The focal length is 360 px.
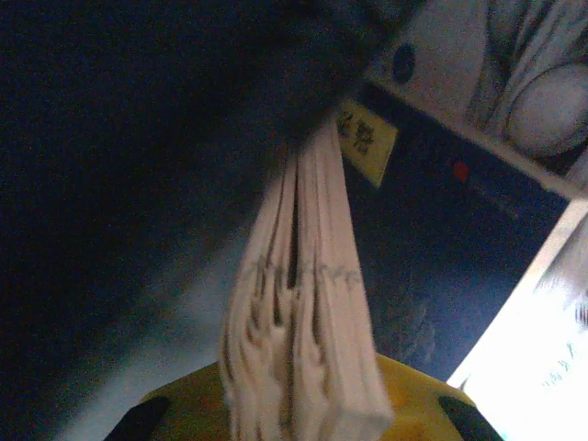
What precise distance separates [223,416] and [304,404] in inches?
0.55

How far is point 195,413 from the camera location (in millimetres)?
59

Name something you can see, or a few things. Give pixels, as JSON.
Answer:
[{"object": "book", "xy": [299, 294]}]

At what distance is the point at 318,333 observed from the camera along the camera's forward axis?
0.06 m

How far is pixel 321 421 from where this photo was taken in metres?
0.06

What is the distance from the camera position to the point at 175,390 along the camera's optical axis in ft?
0.21

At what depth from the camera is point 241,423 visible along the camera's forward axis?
0.188ft

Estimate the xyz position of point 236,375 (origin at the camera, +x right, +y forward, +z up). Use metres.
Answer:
(-0.009, 0.058, -0.024)

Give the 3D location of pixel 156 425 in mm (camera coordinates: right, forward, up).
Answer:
(-21, 56, -31)

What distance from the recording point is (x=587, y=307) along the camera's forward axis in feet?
0.36

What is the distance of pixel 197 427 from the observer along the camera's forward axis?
56 millimetres

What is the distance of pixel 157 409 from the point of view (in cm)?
6.0
